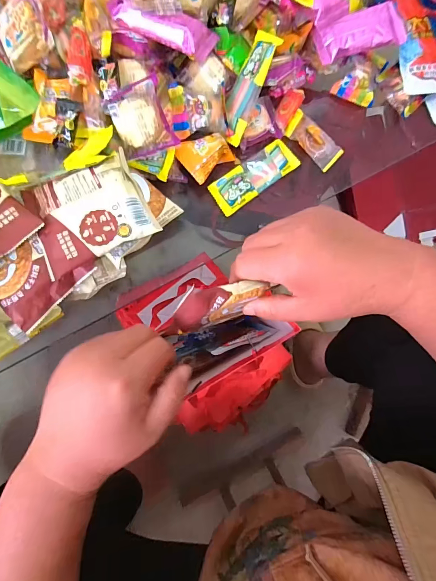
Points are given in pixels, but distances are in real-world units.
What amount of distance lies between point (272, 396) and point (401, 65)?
26.72 inches

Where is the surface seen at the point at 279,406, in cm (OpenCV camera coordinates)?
(15.1, 28.6, 79.2)

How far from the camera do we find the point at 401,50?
35.0cm

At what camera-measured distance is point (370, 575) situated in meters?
0.221

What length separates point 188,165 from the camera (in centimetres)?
33.0

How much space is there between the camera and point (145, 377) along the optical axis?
235 mm

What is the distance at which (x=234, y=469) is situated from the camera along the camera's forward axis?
0.757 meters

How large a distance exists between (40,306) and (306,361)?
547 mm

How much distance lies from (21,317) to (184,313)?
0.509 feet

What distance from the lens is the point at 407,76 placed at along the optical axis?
0.350 metres

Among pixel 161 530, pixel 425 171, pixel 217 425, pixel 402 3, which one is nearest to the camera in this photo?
pixel 402 3

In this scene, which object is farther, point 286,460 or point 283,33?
point 286,460

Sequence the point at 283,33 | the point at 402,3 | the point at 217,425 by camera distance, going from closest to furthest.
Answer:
the point at 283,33 → the point at 402,3 → the point at 217,425

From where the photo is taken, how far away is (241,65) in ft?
1.050

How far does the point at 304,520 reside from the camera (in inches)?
14.89

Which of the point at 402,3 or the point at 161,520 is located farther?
the point at 161,520

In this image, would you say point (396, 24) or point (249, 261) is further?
point (396, 24)

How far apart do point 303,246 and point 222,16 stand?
0.236 m

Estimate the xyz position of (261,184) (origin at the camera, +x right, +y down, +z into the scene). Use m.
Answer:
(0.048, -0.115, 0.351)

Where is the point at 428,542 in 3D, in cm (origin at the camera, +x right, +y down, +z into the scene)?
(13.3, 16.0, 20.3)

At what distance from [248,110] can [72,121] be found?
168mm

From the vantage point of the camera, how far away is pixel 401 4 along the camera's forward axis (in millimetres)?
370

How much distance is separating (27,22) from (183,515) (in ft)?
2.825
